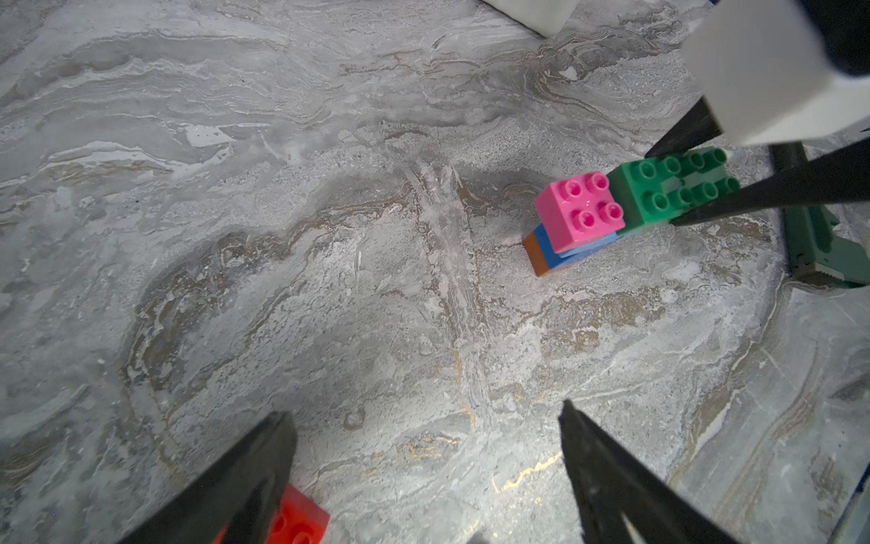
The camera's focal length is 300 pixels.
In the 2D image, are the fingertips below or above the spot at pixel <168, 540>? above
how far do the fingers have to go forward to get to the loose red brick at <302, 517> 23 mm
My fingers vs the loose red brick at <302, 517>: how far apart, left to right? left 67 mm
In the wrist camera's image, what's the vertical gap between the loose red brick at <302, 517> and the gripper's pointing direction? down 100 mm
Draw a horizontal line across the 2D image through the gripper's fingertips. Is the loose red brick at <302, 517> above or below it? below
